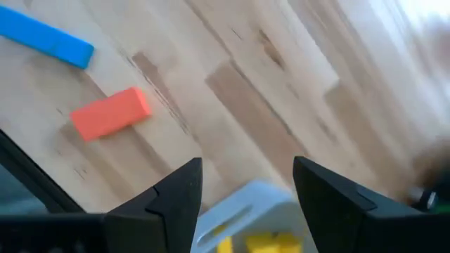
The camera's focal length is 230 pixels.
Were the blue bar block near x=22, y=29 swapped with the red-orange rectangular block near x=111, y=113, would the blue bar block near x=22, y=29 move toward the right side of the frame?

yes

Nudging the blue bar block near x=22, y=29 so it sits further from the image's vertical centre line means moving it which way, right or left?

left

